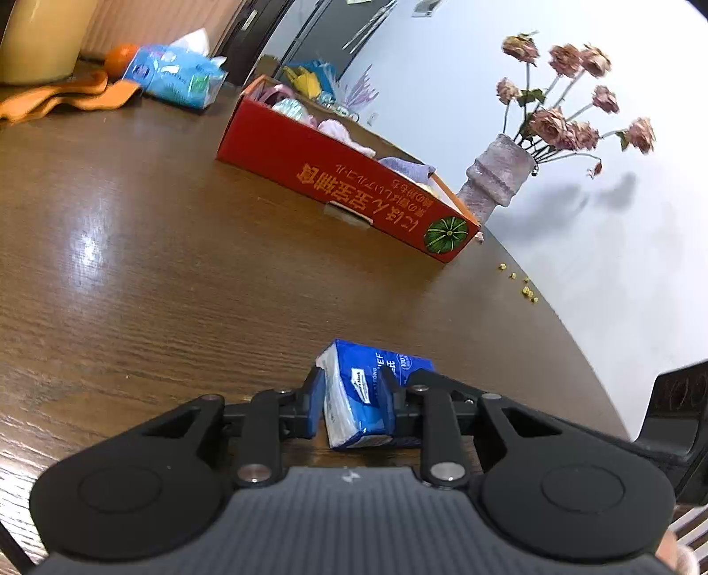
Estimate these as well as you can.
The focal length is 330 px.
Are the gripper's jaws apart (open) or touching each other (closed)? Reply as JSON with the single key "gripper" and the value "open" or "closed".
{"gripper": "open"}
How long would a straight line from point (205, 438) to the red cardboard box near (336, 177) be (cm)? Format: JSON
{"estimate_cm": 30.2}
which one closer to camera, the red cardboard box near (336, 177) or the small blue tissue pack near (361, 398)? Format: JSON
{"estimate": "small blue tissue pack"}
Compared with the wooden table near (177, 265), is the blue tissue bag near (177, 75) closer to the camera? Format: JSON
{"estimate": false}
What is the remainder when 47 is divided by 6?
Five
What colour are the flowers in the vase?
Dusty pink
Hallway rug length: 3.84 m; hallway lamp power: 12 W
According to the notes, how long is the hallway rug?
The hallway rug is 3.84 m long.
Length of the straight line joining the small blue tissue pack near (361, 398) and the blue tissue bag near (177, 75) (cm)? Format: JSON
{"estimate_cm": 43.0}
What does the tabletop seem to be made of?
Dark brown wood
